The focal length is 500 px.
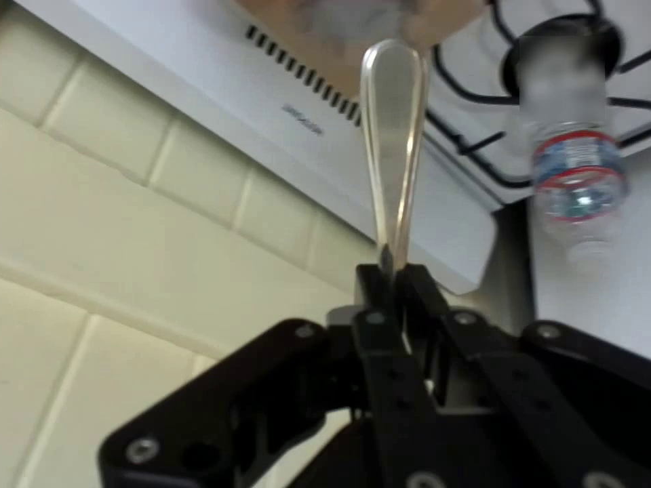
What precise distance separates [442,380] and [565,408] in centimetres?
4.2

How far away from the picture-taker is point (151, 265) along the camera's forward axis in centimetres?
36.3

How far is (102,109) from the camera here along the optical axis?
0.380m

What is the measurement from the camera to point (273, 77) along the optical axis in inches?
16.47

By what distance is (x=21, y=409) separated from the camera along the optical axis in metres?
0.299

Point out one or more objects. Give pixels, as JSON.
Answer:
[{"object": "fork", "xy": [393, 143]}]

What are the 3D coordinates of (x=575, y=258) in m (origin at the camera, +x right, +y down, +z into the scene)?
(0.188, 0.011, 0.386)

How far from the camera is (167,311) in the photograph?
36.2cm

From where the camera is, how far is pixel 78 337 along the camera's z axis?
0.329 meters

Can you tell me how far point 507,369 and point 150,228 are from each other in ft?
1.049

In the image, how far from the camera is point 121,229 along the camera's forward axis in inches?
14.00

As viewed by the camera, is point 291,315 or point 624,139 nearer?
point 291,315

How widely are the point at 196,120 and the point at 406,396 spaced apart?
367 mm

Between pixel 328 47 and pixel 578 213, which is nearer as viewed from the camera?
pixel 328 47

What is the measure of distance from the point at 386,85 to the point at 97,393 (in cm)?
28.5

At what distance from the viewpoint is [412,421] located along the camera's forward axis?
8.4 centimetres

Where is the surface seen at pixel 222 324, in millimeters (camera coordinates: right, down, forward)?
(-81, 64, 387)

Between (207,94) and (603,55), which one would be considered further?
(603,55)
